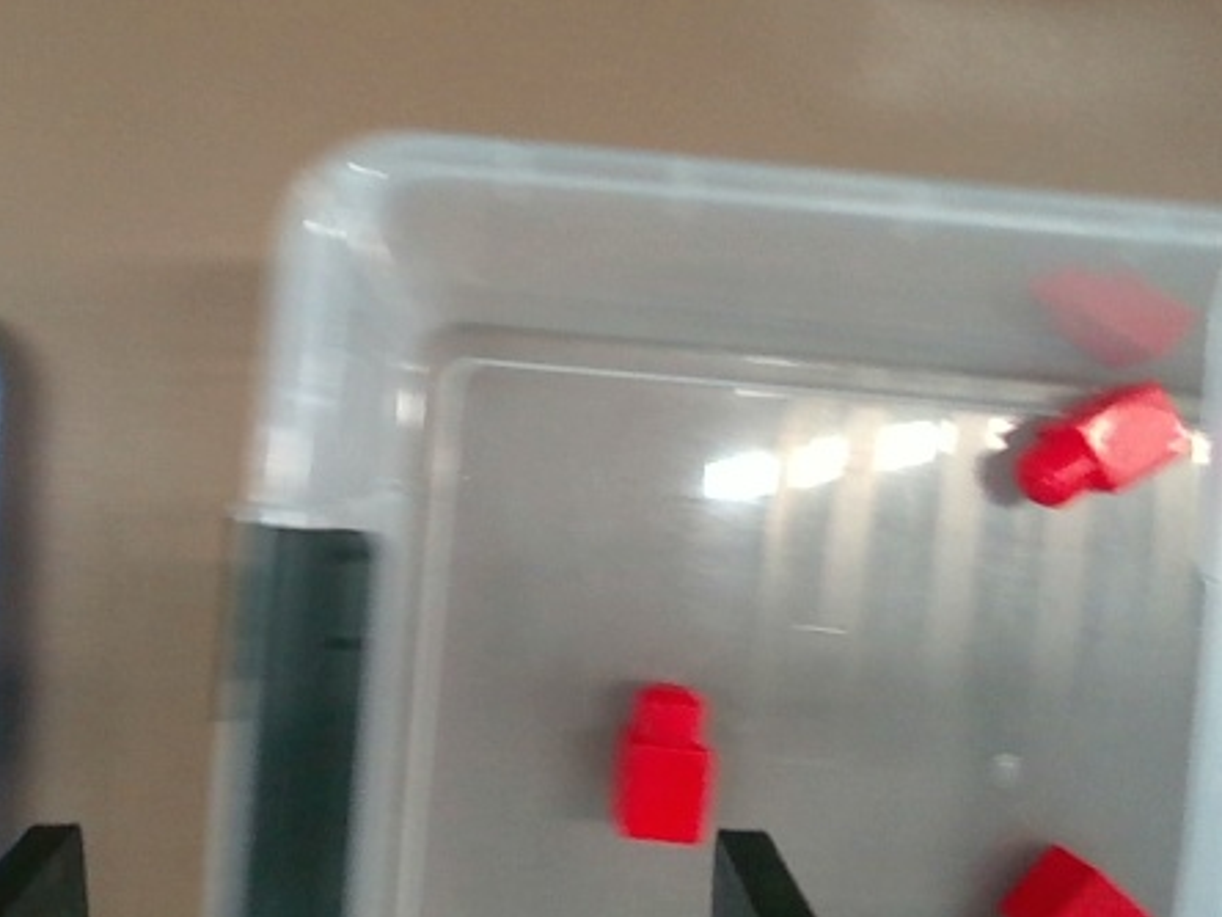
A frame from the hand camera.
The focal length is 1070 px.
In the real world, the longest dimension of the small red block at pixel (661,764) is about 6 cm.
Along the camera's viewing axis, the small red block at pixel (661,764) is 40 cm out.
In reality, the small red block at pixel (661,764) is 3 cm wide.
